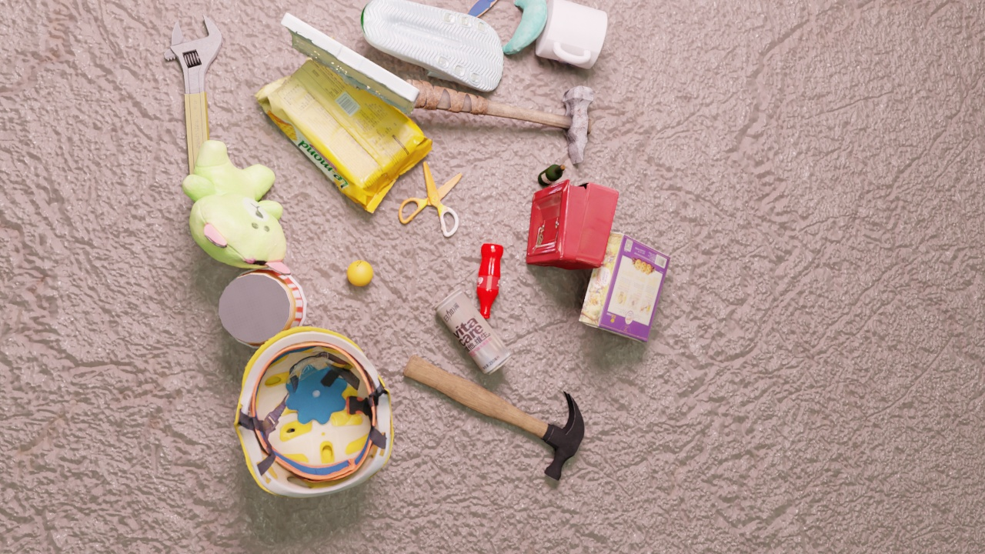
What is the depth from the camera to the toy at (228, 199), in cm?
100.0
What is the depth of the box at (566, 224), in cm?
109.6
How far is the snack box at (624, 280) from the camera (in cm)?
110.5
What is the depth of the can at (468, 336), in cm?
110.1
